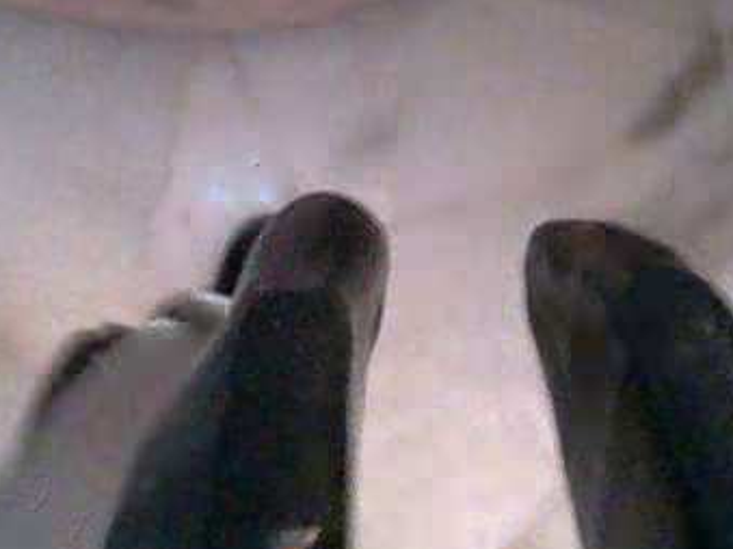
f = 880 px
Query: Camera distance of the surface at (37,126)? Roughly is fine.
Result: Approx. 62 centimetres.
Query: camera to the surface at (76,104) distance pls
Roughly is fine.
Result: Approx. 62 centimetres.
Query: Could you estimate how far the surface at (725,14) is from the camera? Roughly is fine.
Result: Approx. 63 centimetres.
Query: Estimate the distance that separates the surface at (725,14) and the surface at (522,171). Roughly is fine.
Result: Approx. 19 centimetres.
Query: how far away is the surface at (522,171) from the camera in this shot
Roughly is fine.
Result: Approx. 63 centimetres.
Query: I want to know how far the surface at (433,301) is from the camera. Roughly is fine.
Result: Approx. 63 centimetres.
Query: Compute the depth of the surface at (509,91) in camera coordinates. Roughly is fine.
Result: Approx. 62 centimetres.
